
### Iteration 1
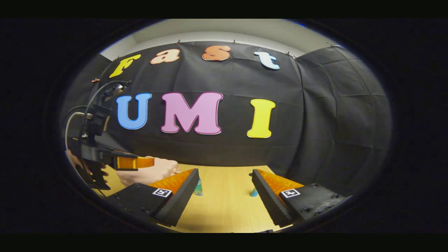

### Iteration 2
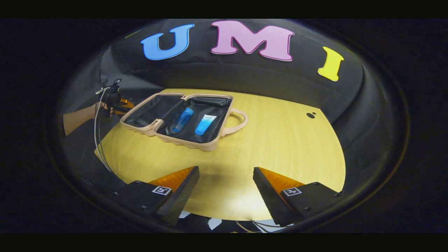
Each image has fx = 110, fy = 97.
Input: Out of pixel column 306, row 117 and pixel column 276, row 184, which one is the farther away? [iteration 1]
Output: pixel column 306, row 117
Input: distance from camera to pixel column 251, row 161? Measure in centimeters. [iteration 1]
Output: approx. 72.0 cm
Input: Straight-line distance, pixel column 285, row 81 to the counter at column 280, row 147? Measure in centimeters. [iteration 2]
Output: approx. 41.1 cm
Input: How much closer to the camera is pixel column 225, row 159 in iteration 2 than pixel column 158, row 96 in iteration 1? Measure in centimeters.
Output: 20.4 cm
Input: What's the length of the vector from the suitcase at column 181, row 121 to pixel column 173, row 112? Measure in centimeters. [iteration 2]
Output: approx. 5.9 cm
